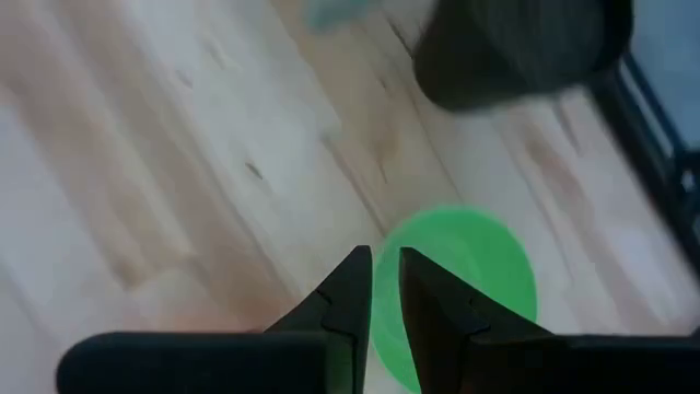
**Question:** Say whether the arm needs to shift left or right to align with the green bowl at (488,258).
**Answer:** My answer: right.

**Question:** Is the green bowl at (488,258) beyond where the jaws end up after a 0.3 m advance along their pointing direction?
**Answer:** no

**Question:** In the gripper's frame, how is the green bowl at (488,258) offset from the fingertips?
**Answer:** You'd move 0.085 m right, 0.070 m down and 0.125 m forward.

